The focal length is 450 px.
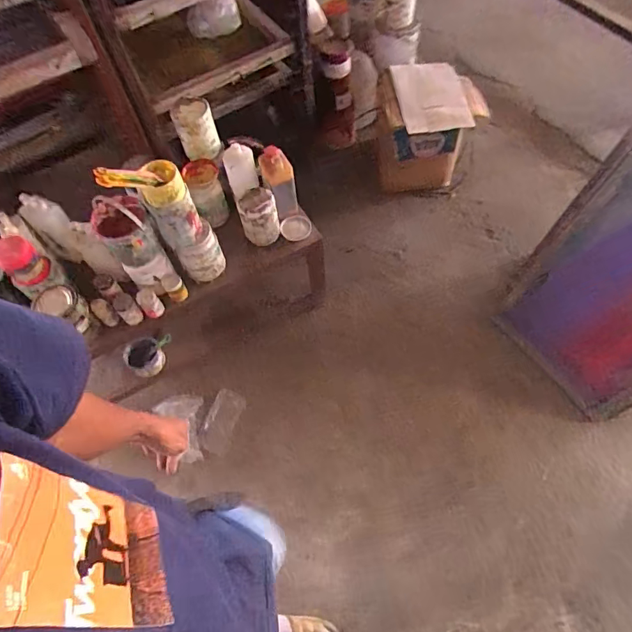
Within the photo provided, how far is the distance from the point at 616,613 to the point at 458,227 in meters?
1.332

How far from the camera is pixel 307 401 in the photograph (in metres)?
1.464

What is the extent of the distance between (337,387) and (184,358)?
0.504m

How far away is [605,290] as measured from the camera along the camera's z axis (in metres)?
1.248

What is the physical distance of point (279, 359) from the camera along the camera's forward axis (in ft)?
4.914

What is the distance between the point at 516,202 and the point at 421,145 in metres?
0.513

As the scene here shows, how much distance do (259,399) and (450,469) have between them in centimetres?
62.6

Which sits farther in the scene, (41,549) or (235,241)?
(235,241)

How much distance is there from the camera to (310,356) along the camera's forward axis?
4.944 feet

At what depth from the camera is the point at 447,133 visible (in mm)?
1649

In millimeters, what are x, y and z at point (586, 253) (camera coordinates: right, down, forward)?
(753, -174, 1258)

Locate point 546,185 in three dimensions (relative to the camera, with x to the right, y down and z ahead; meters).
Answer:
(0.945, -0.535, 1.856)

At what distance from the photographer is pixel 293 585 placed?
3.996 feet

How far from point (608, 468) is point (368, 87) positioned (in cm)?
176.8

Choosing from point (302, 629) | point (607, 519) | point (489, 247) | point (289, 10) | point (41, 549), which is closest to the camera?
point (41, 549)

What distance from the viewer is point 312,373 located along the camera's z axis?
149.2 centimetres

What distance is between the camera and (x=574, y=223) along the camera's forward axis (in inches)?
50.91

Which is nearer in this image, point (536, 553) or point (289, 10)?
point (536, 553)

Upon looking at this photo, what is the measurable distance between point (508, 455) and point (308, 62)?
1484mm

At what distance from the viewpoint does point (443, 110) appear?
1686 mm

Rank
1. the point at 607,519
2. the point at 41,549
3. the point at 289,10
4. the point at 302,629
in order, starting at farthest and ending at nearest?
1. the point at 289,10
2. the point at 607,519
3. the point at 302,629
4. the point at 41,549

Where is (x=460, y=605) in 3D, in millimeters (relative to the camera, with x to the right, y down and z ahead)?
(380, 762, 1193)

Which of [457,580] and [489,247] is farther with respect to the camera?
[489,247]
